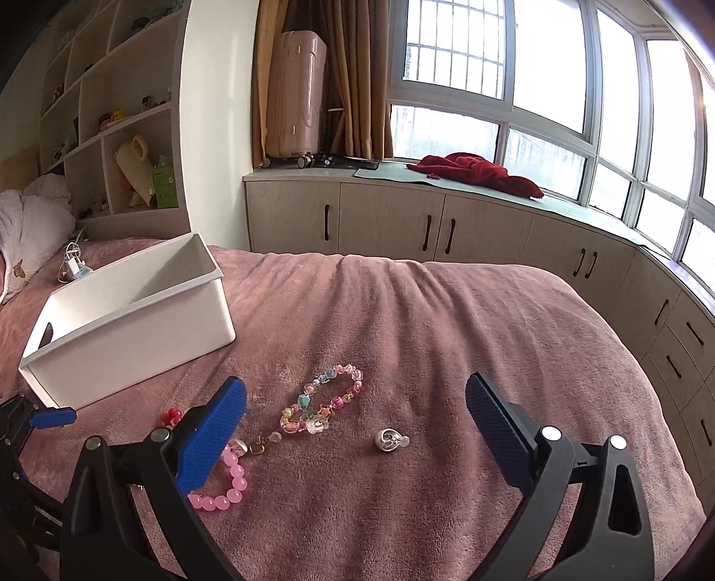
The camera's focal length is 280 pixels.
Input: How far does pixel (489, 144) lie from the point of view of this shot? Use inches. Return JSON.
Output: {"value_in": 48.9}
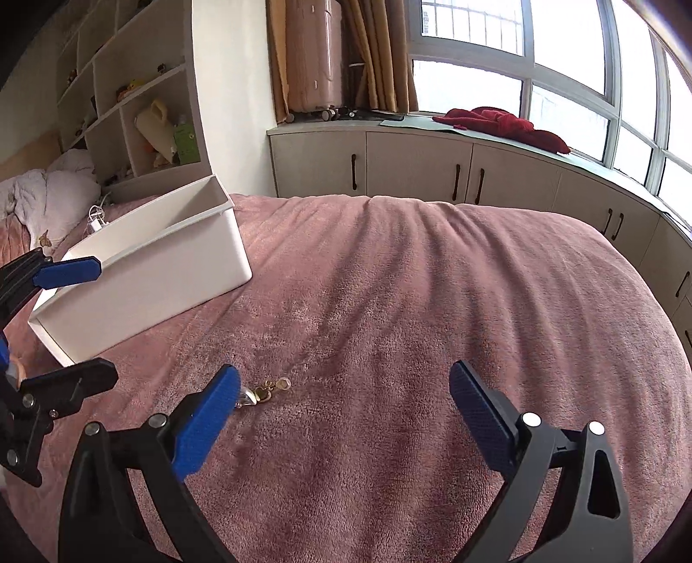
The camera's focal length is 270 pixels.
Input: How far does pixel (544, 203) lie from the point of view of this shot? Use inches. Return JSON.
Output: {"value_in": 28.6}
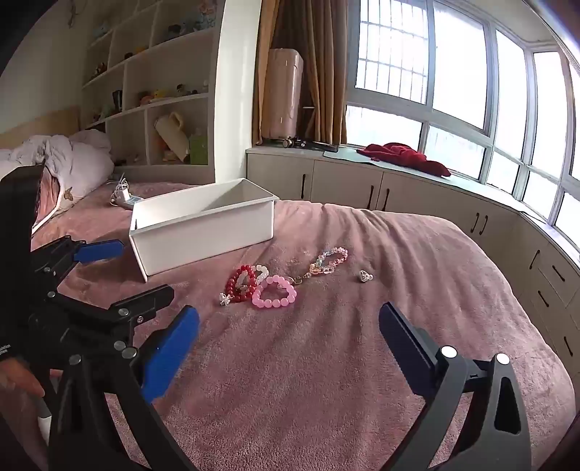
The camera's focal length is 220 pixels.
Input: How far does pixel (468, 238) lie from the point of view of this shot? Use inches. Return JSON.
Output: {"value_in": 18.3}
